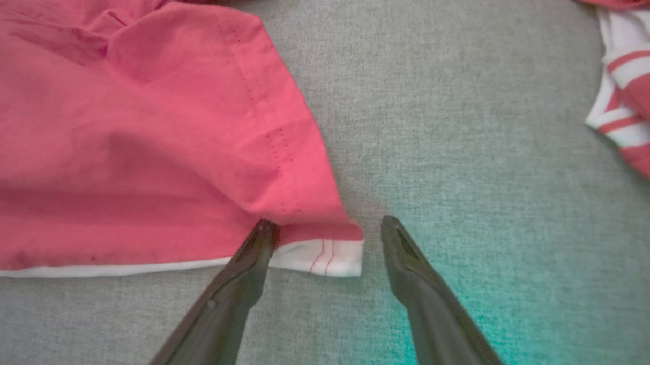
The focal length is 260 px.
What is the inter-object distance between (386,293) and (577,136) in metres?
0.094

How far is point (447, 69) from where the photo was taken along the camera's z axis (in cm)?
12.0

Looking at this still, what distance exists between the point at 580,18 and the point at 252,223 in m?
0.175

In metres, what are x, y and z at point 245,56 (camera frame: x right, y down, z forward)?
(-0.036, -0.056, 0.122)

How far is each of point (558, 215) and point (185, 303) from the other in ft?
0.471

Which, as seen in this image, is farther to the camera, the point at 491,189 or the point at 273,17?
the point at 273,17

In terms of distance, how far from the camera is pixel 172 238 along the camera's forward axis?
0.108 meters

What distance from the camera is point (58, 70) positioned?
108 millimetres

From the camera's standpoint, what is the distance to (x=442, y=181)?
0.332 feet

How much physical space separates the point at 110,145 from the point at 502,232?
0.479 ft

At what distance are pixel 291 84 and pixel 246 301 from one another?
0.088m

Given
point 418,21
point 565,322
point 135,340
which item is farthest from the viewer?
point 418,21

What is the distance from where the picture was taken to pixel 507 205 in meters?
0.094

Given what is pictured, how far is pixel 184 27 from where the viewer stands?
123 mm

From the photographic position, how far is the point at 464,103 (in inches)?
4.41

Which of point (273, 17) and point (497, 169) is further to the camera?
point (273, 17)

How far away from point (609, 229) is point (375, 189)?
3.19 inches

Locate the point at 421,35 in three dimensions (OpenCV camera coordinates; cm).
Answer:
(4.6, -7.0, 13.0)

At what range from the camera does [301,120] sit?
0.348 ft

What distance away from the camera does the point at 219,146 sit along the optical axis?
0.332ft

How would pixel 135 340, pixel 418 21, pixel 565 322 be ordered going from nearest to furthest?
pixel 565 322, pixel 135 340, pixel 418 21

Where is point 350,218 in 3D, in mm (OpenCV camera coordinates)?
(10, 14, 102)
